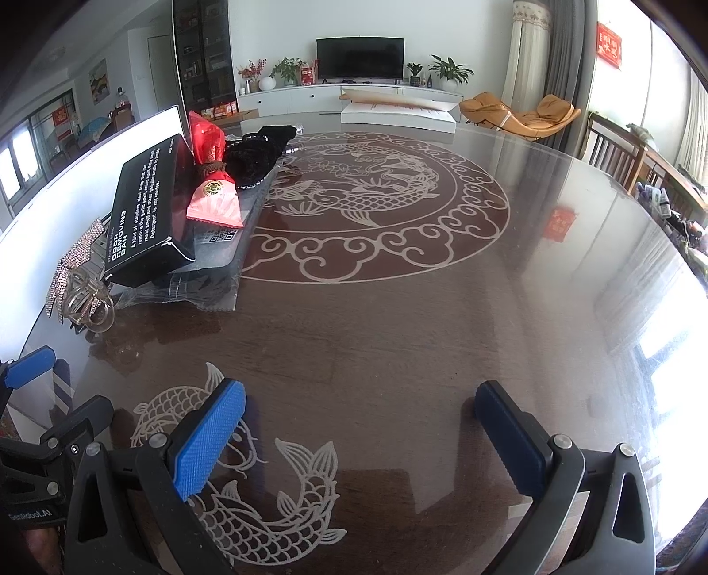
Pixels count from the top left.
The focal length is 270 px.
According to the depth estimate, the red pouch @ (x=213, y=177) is 15.7 cm from the camera.
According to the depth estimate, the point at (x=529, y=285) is 16.1 cm from the camera.
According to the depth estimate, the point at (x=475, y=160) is 30.9 cm from the camera.
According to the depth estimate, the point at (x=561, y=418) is 10.2 cm from the camera.
